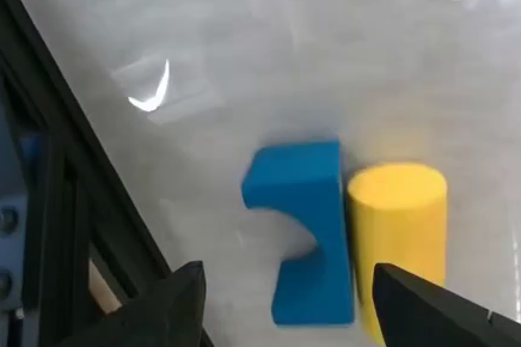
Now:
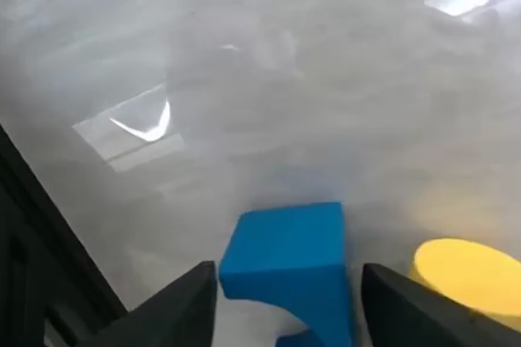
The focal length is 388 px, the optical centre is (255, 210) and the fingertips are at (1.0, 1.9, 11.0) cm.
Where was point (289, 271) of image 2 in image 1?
[296, 183]
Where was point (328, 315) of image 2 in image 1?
[323, 222]
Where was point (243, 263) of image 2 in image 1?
[261, 179]
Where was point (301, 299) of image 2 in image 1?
[307, 206]
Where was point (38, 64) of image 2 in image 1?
[89, 13]
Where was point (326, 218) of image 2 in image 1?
[326, 151]
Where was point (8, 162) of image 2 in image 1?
[64, 99]
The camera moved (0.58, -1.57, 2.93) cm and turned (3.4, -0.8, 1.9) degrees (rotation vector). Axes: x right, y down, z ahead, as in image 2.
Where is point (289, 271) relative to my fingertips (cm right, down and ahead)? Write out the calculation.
Match in image 1: (296, 183)
Lens distortion: small
Without the rotation = (296, 183) rotated by (-3.4, 0.8, -1.9) degrees = (301, 205)
Shift in y = 205 - 271 = -66 px
Pixels from centre = 205 - 210 = -5 px
Depth = (focal length * move down - pixels from centre * move ahead) / shift = (388 * (-1.57) - (-5) * 2.93) / (-66) = (-609.16 - (-14.65)) / (-66) = -594.51 / (-66) = 9.0 cm
Right of the camera = (x - centre x) * depth / focal length = (289 - 255) * 9.0 / 388 = 0.8 cm
Down from the camera = (y - centre y) * depth / focal length = (271 - 210) * 9.0 / 388 = 1.4 cm
Offset = (right, down, depth) - fingertips = (0.8, 1.4, 9.0) - (1.0, 1.9, 11.0) = (-0.2, -0.5, -2.0) cm
Would the fingertips close on that exact spot? maybe
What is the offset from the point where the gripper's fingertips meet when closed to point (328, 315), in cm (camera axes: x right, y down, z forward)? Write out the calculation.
Match in image 1: (323, 222)
Lens distortion: small
Without the rotation = (323, 222) rotated by (-3.4, 0.8, -1.9) degrees = (330, 243)
Shift in y = 243 - 315 = -72 px
Pixels from centre = 243 - 210 = 33 px
Depth = (focal length * move down - pixels from centre * move ahead) / shift = (388 * (-1.57) - 33 * 2.93) / (-72) = (-609.16 - 96.69) / (-72) = -705.85 / (-72) = 9.8 cm
Right of the camera = (x - centre x) * depth / focal length = (328 - 255) * 9.8 / 388 = 1.8 cm
Down from the camera = (y - centre y) * depth / focal length = (315 - 210) * 9.8 / 388 = 2.7 cm
Offset = (right, down, depth) - fingertips = (1.8, 2.7, 9.8) - (1.0, 1.9, 11.0) = (0.8, 0.8, -1.2) cm
Would the fingertips close on that exact spot? yes
